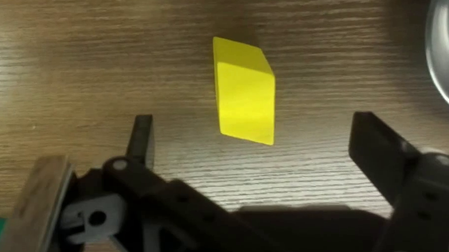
Operator: From the image, estimate how long the yellow block seen at [244, 76] really is. (Unit: inches) Answer in JSON.
Robot: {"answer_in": 2}
Operator: Before I do anything, I need to know how wide the yellow block seen at [244, 76] is. (Unit: inches) Answer in JSON.
Robot: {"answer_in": 1}
Operator: Range to the yellow block seen at [244, 76]? (Unit: inches) Answer in JSON.
Robot: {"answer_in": 7}
